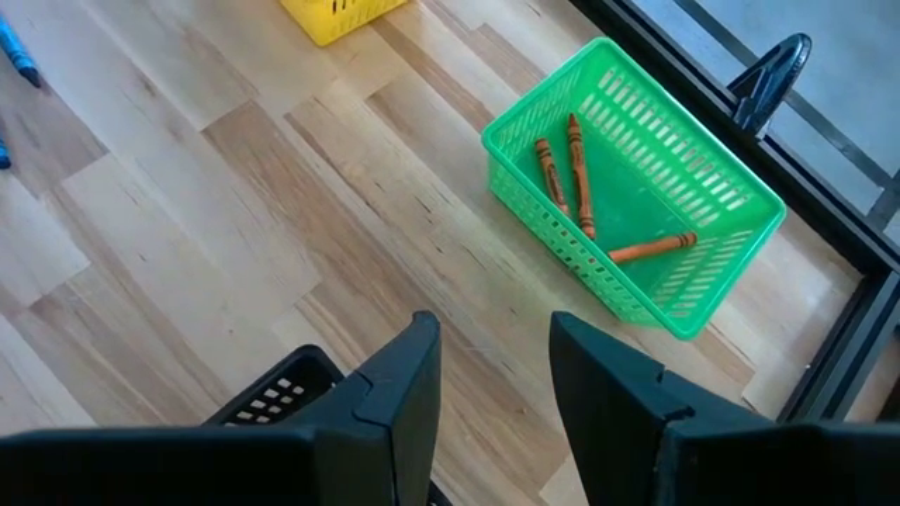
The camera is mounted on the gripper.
From the end effector fingertips to the green bin at column 634, row 211 it is 231 mm.
